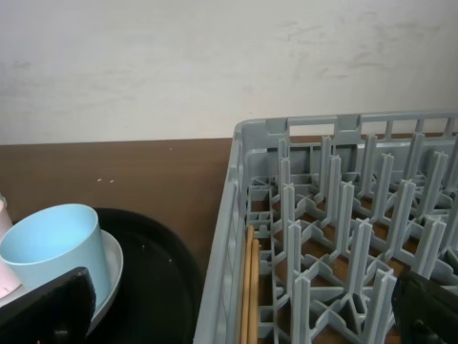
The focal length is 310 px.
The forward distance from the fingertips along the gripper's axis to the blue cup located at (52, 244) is 15.8 centimetres.
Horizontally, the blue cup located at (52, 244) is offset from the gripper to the left.
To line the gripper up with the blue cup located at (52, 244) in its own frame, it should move 17.4 centimetres left and 10.9 centimetres down.
